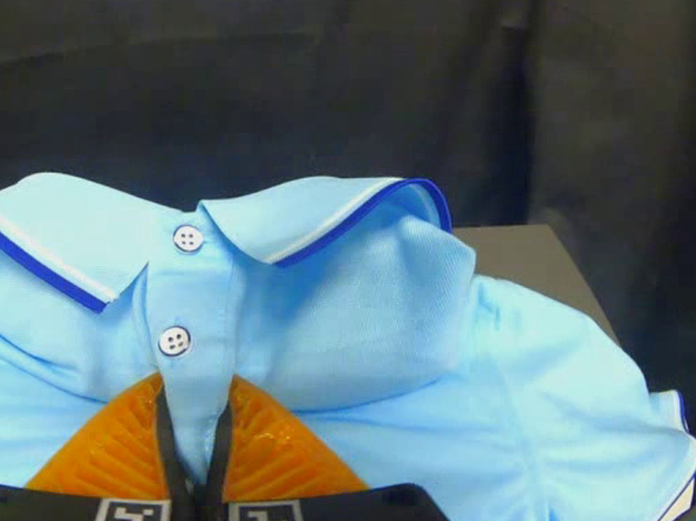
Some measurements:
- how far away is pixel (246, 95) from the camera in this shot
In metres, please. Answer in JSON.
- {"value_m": 0.63}
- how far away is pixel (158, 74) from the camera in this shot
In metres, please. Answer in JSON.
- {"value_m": 0.56}
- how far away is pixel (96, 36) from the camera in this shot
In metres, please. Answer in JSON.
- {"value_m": 0.48}
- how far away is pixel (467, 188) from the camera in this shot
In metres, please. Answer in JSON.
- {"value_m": 0.90}
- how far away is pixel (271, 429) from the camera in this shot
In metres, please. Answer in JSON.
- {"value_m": 0.11}
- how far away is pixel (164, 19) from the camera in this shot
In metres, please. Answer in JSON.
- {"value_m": 0.50}
